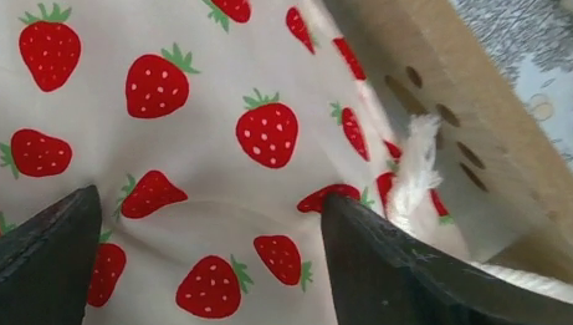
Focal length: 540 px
distance between pixel (39,262) and pixel (179,80) (cm) = 5.7
range to pixel (216,198) (cm) = 13.9
pixel (36,135) depth from viewpoint (cm) = 12.5
estimated depth of pixel (39,262) (cm) = 9.5
nearest pick (pixel (409,151), pixel (179,80)) = pixel (179,80)
